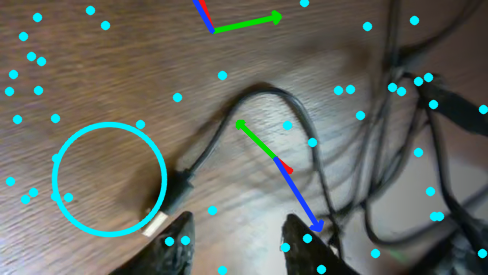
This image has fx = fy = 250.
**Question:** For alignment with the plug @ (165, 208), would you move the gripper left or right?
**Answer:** left

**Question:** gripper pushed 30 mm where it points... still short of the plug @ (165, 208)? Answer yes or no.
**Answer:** no

